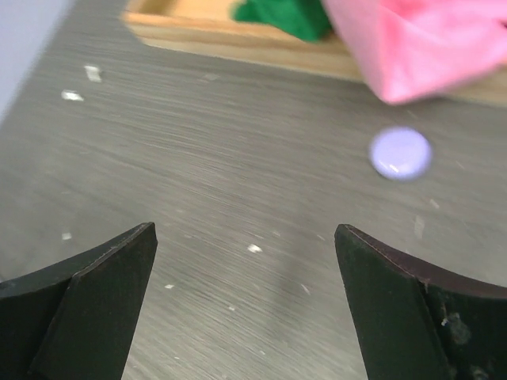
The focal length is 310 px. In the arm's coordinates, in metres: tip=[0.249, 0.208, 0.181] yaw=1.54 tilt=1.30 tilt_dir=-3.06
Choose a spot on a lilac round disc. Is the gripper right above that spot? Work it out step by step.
Lilac round disc: pixel (400, 150)
Going straight down, the gripper lands at: (313, 277)
Error right in the image ≈ 0.091 m
Error up in the image ≈ 0.101 m
Image right, in the arm's axes = (cos(yaw), sin(yaw)) = (cos(1.54), sin(1.54)) = (0.031, 1.000)
Image up, in the arm's axes = (-sin(yaw), cos(yaw)) = (-1.000, 0.031)
Move = error right × image right + error up × image up = 0.091 × (0.031, 1.000) + 0.101 × (-1.000, 0.031) = (-0.098, 0.094) m
Target = tip + move = (0.249, 0.208) + (-0.098, 0.094) = (0.151, 0.302) m
Distance to move = √((-0.098)² + 0.094²) = 0.136 m
Lined up (within 0.02 m)? 0.136 ≥ 0.02, so no
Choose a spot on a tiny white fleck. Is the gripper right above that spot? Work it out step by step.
Tiny white fleck: pixel (252, 247)
Going straight down, the gripper lands at: (313, 277)
Error right in the image ≈ -0.060 m
Error up in the image ≈ 0.033 m
Image right, in the arm's axes = (cos(yaw), sin(yaw)) = (cos(1.54), sin(1.54)) = (0.031, 1.000)
Image up, in the arm's axes = (-sin(yaw), cos(yaw)) = (-1.000, 0.031)
Move = error right × image right + error up × image up = -0.060 × (0.031, 1.000) + 0.033 × (-1.000, 0.031) = (-0.035, -0.059) m
Target = tip + move = (0.249, 0.208) + (-0.035, -0.059) = (0.214, 0.149) m
Distance to move = √((-0.035)² + (-0.059)²) = 0.069 m
Lined up (within 0.02 m)? 0.069 ≥ 0.02, so no
